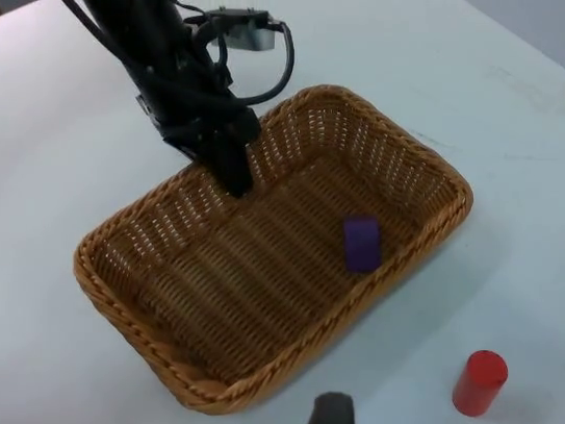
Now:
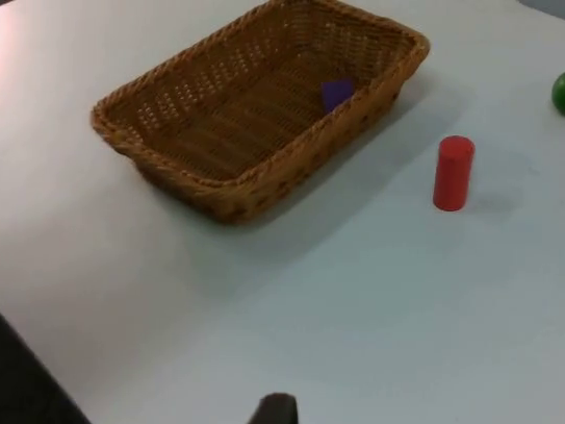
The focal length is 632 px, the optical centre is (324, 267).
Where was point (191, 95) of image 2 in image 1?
[195, 212]
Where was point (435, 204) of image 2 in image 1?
[454, 404]
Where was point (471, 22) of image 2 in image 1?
[524, 125]
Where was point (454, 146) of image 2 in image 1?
[483, 369]
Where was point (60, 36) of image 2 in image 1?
[54, 78]
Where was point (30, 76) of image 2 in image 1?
[16, 136]
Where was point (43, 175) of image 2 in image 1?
[19, 292]
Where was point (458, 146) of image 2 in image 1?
[487, 372]
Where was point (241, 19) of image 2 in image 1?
[261, 121]
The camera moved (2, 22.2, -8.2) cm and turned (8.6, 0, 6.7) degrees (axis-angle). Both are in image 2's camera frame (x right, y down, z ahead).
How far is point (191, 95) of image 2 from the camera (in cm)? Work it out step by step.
Match in image 1: (195, 212)
Lens distortion: small
With the camera's turn undone = (195, 212) rotated by (-8.6, 0, -6.7) degrees = (195, 322)
Disparity in y = 322 - 95 = 227 px
Pixels from centre = 322 - 267 = 55 px
Depth = (focal length * move down - pixels from centre * move ahead) / disparity = (632 * 22.2 - 55 * (-8.2)) / 227 = (14030.4 - (-451)) / 227 = 14481.4 / 227 = 63.8 cm
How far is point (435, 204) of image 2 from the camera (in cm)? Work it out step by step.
Match in image 1: (454, 404)
Lens distortion: small
With the camera's turn undone = (454, 404) rotated by (-8.6, 0, -6.7) degrees = (481, 490)
Disparity in y = 490 - 204 = 286 px
Pixels from centre = 490 - 267 = 223 px
Depth = (focal length * move down - pixels from centre * move ahead) / disparity = (632 * 22.2 - 223 * (-8.2)) / 286 = (14030.4 - (-1828.6)) / 286 = 15859 / 286 = 55.5 cm
